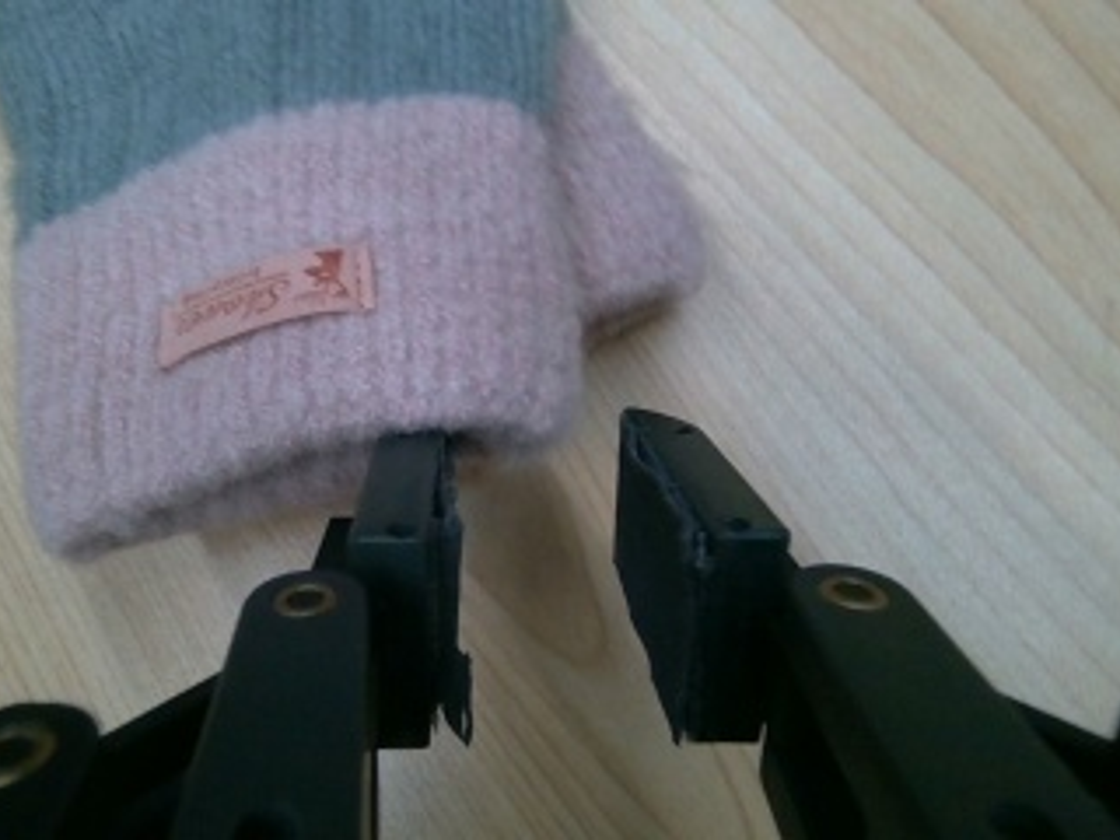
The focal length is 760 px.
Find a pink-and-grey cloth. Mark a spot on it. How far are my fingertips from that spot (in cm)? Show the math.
Where the fingertips would meet: at (531, 464), depth ≈ 11.2 cm
Pink-and-grey cloth: at (243, 131), depth ≈ 11.1 cm
Forward = object depth − fingertip depth = 11.1 − 11.2 = -0.1 cm
Right of the fingertips ≈ -4.2 cm
Down from the fingertips ≈ -4.9 cm
Straight-line distance = √(forward² + right² + down²) = √((-0.1)² + (-4.2)² + (-4.9)²) = 6.5 cm
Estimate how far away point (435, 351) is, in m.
0.10
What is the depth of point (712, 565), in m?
0.07
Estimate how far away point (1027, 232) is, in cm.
12.9
